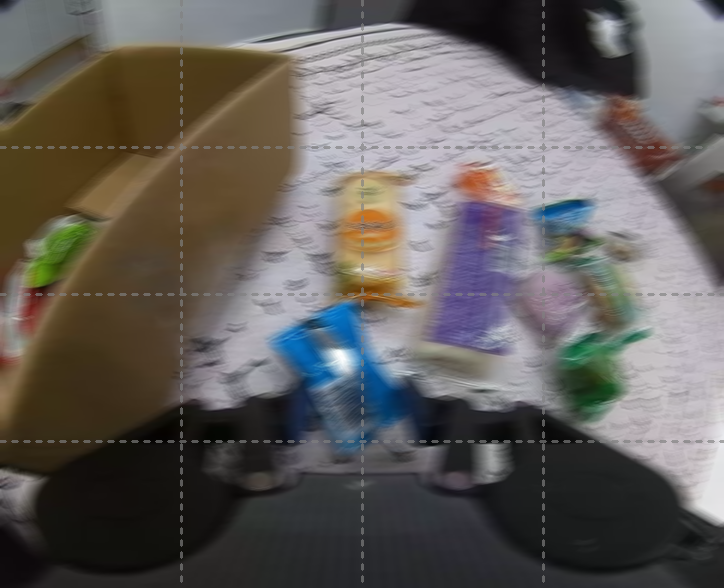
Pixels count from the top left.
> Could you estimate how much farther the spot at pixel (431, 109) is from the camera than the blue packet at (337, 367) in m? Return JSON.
{"answer_m": 0.139}
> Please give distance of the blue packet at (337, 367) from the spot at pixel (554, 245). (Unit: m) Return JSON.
{"answer_m": 0.188}
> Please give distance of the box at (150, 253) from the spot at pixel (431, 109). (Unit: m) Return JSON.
{"answer_m": 0.286}
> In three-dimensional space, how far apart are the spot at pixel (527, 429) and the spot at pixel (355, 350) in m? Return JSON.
{"answer_m": 0.087}
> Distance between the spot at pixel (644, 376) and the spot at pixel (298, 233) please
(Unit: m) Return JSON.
{"answer_m": 0.279}
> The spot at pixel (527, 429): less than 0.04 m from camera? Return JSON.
{"answer": false}
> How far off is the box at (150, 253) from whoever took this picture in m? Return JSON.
{"answer_m": 0.090}
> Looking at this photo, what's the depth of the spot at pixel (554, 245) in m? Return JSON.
{"answer_m": 0.219}
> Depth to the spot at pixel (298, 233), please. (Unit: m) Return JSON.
{"answer_m": 0.201}
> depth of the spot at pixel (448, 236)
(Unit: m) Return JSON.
{"answer_m": 0.217}
